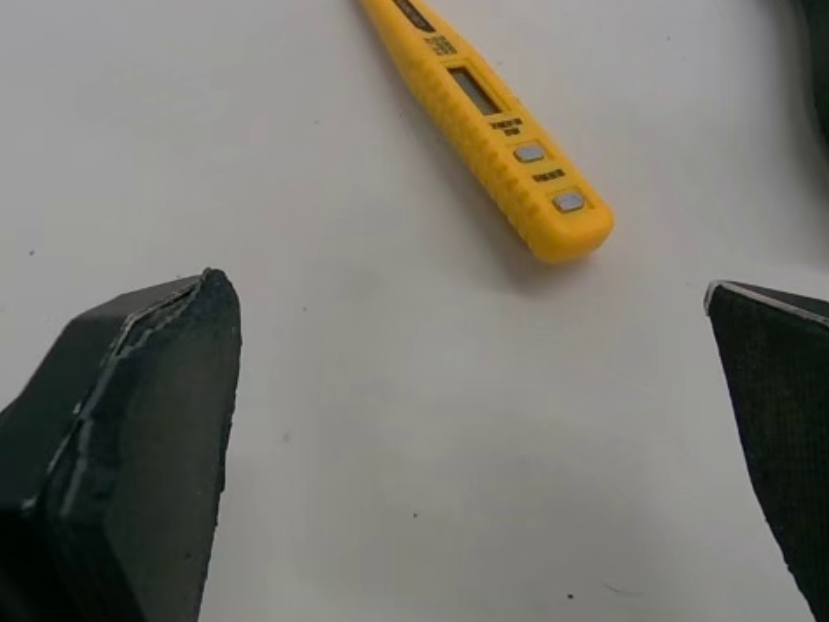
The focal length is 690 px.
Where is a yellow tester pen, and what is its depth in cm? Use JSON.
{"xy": [536, 187], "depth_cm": 15.1}
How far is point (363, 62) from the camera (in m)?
0.203
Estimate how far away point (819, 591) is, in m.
0.073
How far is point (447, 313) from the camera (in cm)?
15.8
